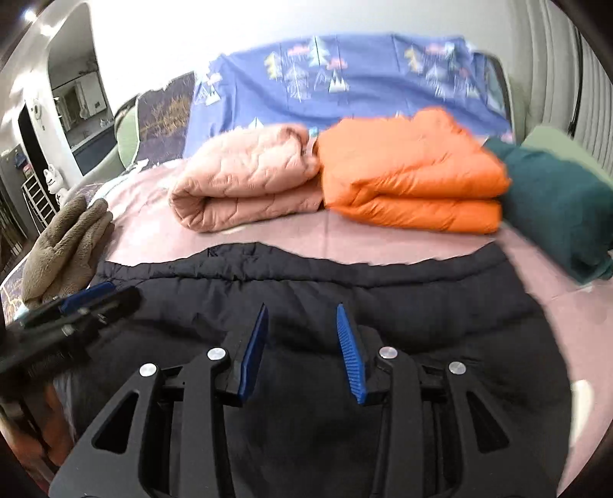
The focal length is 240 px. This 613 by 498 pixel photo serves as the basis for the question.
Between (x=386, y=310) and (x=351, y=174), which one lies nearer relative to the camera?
(x=386, y=310)

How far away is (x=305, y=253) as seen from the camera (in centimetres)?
27.3

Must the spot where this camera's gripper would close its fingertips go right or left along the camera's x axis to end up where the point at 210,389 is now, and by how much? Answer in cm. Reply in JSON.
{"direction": "left", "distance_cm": 2.8}

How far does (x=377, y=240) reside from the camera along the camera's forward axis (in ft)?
0.871

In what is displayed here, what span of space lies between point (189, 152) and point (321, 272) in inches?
39.33

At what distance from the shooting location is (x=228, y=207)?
31.6cm

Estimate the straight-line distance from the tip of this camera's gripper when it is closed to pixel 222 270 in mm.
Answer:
103

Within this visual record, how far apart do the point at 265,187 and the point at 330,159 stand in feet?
0.294

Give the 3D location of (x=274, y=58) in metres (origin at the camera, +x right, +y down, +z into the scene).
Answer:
(-0.123, -0.822, 0.773)

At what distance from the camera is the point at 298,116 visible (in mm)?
852

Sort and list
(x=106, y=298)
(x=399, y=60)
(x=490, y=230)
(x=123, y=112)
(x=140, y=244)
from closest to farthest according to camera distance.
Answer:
1. (x=106, y=298)
2. (x=490, y=230)
3. (x=140, y=244)
4. (x=399, y=60)
5. (x=123, y=112)

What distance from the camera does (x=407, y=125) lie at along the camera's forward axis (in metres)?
0.300

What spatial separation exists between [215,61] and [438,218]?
3.879 ft

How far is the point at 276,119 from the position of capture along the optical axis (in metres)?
0.877

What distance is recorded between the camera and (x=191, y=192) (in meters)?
0.293

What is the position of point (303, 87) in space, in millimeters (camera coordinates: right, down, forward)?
(1, -662, 806)

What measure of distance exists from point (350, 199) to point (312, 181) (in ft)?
0.257

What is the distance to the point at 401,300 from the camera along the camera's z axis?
15.4cm

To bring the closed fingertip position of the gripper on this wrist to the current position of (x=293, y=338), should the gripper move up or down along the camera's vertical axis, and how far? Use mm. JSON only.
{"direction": "down", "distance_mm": 24}

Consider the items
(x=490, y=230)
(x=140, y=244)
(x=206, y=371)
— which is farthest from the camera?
(x=140, y=244)

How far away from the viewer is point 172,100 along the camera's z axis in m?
0.906

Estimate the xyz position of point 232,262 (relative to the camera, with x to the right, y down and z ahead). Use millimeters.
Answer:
(-63, 12, 207)

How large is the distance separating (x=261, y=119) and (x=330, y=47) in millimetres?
445

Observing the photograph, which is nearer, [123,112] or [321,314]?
[321,314]

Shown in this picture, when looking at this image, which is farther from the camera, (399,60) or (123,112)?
(123,112)

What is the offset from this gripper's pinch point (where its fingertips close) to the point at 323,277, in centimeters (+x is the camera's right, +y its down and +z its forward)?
(1.5, -1.4, 5.4)

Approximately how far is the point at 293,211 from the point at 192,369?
0.276m
